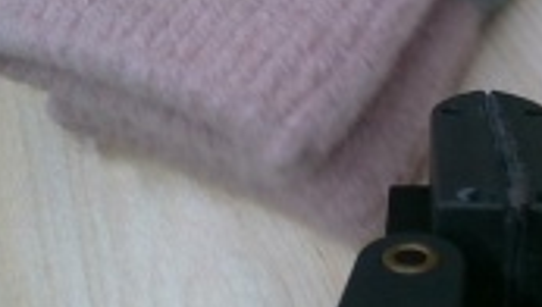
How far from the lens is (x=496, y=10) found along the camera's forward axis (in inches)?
5.48

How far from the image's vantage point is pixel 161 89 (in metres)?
0.130

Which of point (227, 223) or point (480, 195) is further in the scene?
point (227, 223)

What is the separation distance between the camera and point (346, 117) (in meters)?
0.122

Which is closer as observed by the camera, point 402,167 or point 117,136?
point 402,167

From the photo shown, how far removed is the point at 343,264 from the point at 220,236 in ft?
0.087

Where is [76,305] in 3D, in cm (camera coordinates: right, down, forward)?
(-3.7, 3.0, 14.9)

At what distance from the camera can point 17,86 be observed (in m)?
0.177

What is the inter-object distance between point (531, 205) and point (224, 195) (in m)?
0.083

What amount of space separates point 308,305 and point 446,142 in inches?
2.15

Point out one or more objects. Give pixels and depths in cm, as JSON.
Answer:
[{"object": "pink cuff", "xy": [227, 36], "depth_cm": 13.0}]

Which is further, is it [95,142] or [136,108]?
[95,142]

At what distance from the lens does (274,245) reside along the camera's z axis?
0.138 m

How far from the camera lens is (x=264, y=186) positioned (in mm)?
139

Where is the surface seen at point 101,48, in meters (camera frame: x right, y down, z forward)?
(-0.031, -0.020, 0.135)

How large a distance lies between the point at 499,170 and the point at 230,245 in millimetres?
72

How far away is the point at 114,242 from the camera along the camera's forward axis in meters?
0.151

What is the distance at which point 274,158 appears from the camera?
12.2 centimetres
